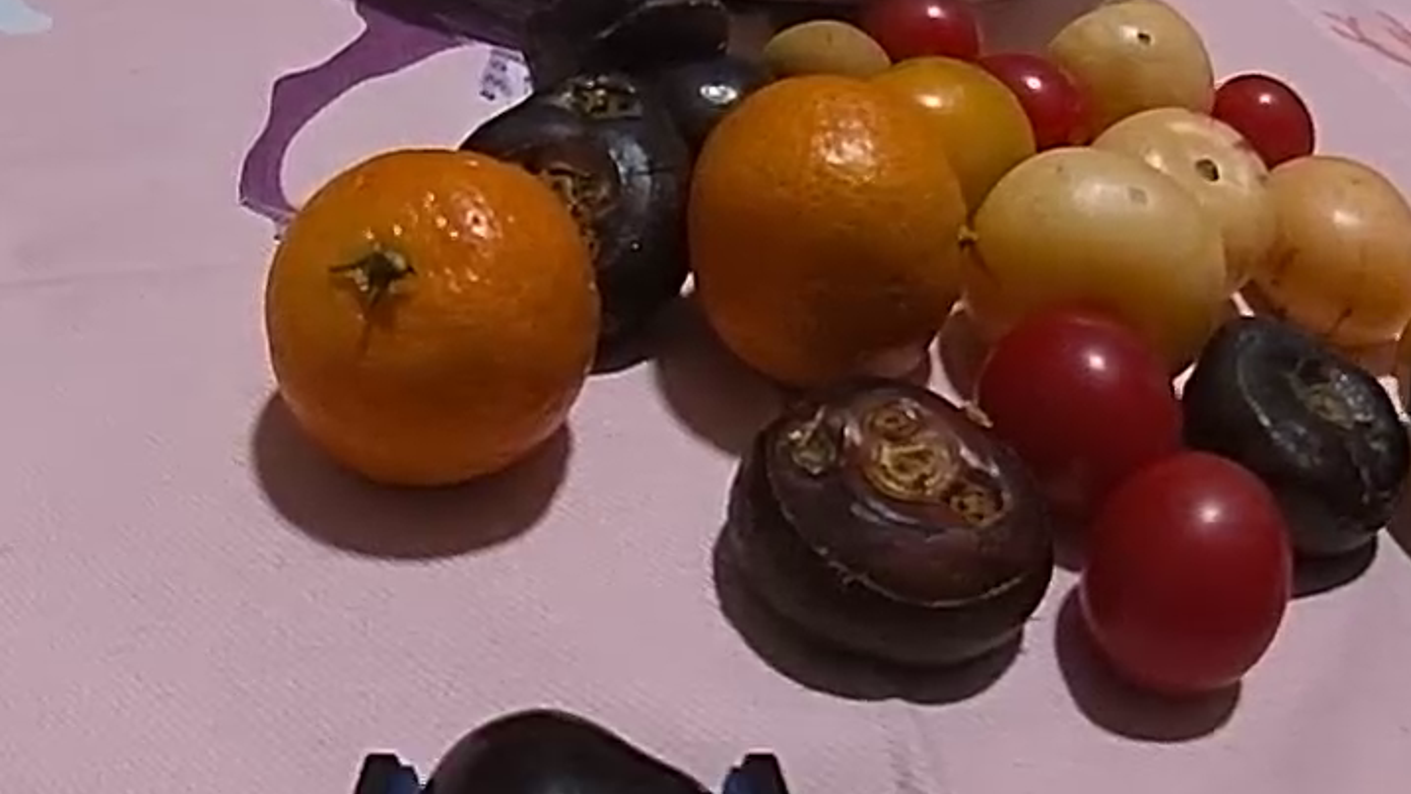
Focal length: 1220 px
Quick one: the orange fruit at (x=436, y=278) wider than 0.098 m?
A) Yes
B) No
B
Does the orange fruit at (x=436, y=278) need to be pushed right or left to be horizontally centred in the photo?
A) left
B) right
B
